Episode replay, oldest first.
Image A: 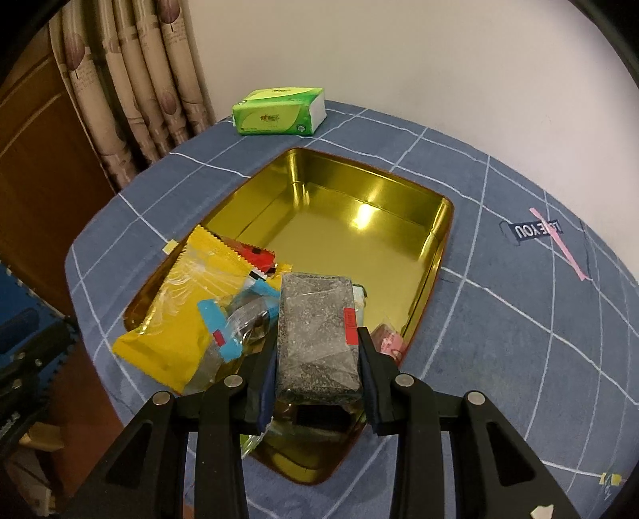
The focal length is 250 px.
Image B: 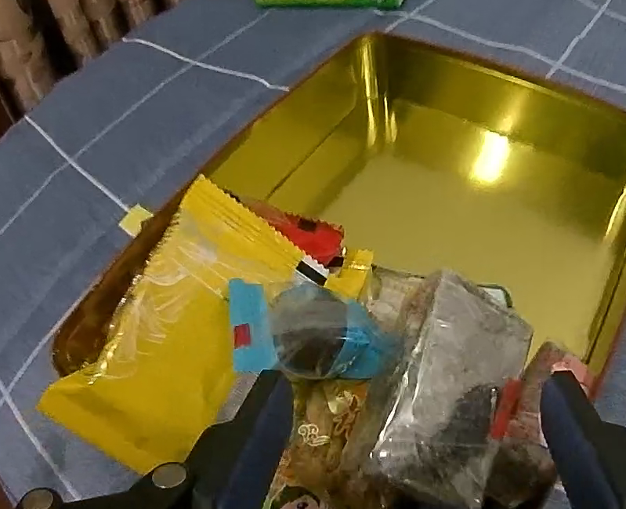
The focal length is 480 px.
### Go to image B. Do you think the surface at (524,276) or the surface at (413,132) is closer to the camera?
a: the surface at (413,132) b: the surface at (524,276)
b

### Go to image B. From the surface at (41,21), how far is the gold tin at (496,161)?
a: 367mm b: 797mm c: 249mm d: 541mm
b

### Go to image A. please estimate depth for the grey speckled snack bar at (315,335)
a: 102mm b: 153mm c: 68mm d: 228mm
a

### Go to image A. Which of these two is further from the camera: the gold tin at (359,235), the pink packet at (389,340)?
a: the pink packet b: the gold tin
b

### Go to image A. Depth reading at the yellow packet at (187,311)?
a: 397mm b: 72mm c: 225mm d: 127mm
d

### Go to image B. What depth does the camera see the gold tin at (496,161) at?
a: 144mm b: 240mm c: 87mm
b

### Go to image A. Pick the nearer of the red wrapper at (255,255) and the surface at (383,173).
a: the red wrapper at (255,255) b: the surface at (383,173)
a

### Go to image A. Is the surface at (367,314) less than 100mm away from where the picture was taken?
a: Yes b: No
b

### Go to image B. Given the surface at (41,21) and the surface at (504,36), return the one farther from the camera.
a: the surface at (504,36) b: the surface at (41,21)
b

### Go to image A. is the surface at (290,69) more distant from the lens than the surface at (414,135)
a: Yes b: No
a

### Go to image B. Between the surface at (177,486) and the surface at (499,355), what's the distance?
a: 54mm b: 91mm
b

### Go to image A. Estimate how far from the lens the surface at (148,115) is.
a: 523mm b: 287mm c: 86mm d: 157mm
a

